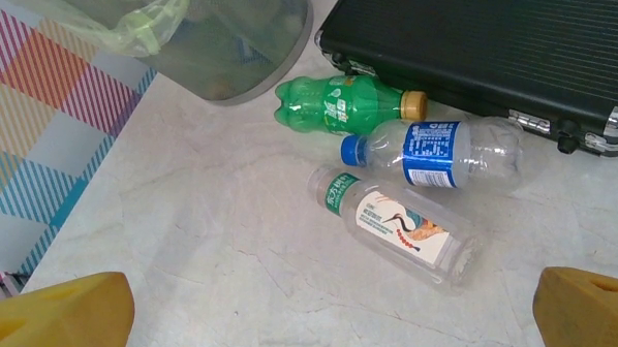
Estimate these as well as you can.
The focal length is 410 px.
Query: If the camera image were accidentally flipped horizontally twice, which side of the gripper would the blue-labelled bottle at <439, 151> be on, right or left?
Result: right
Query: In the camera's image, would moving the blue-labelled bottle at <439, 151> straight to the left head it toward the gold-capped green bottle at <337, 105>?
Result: yes
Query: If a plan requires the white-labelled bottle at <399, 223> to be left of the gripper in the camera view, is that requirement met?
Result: no
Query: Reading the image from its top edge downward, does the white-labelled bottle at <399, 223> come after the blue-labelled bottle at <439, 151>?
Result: yes
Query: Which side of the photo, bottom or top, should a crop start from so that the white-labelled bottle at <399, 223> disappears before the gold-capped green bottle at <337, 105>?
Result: bottom
